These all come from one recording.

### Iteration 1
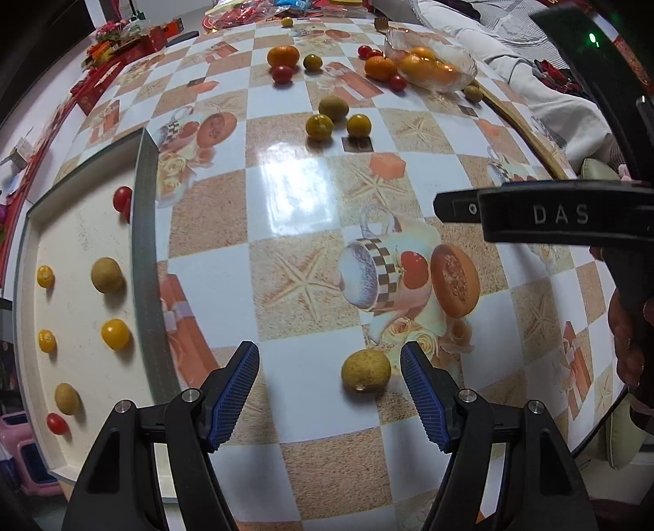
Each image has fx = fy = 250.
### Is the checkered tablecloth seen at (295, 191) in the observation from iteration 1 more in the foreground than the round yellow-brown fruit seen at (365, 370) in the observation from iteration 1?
no

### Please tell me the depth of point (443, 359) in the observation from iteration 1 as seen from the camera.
around 0.150 metres


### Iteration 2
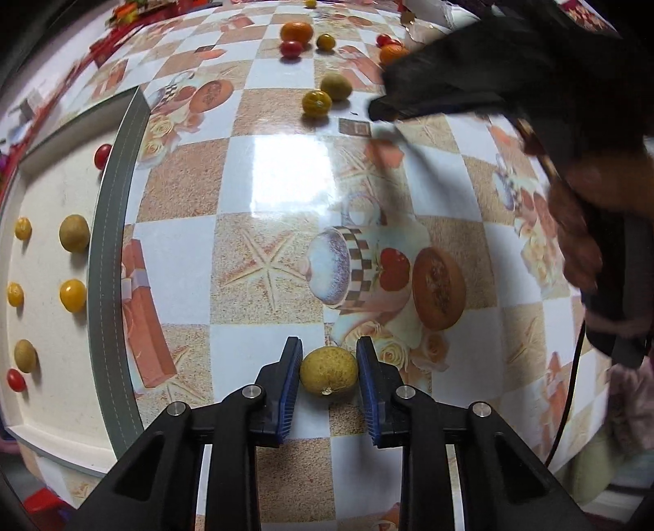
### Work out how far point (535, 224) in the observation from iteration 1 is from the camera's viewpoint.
around 0.065 metres

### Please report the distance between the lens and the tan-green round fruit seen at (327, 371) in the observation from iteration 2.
around 0.100 metres

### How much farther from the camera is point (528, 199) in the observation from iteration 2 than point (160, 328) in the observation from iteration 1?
0.049 metres

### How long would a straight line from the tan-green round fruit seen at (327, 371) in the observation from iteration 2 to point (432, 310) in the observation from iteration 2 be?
around 0.081 metres

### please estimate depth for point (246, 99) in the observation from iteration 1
around 0.207 metres

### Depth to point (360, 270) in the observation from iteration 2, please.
around 0.145 metres

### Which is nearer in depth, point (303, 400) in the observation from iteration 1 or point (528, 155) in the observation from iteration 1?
point (303, 400) in the observation from iteration 1

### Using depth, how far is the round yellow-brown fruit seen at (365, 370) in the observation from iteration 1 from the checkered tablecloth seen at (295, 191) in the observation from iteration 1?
around 0.130 metres

